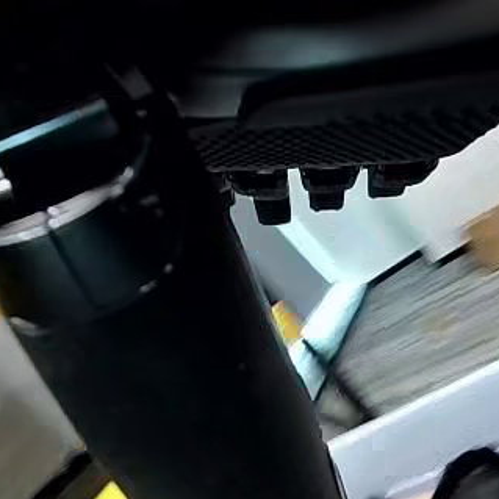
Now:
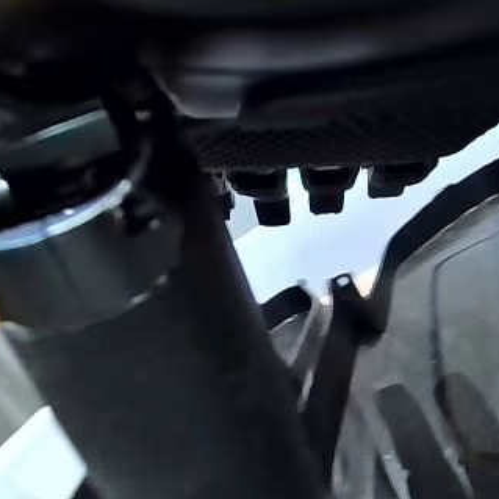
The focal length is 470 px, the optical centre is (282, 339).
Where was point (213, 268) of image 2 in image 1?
on the gripper
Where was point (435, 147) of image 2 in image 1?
on the gripper
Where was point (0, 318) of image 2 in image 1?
on the gripper
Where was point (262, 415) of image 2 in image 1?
on the gripper
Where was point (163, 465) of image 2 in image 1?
on the gripper
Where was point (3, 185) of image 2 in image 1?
on the gripper
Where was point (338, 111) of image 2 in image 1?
on the gripper
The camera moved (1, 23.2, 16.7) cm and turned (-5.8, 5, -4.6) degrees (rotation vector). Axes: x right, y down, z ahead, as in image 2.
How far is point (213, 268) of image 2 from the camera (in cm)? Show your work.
In image 1: it moves with the camera, so can't triangulate
Depth ≈ 6.4 cm
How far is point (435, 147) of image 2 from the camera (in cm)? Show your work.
In image 1: it moves with the camera, so can't triangulate
Depth ≈ 6.4 cm
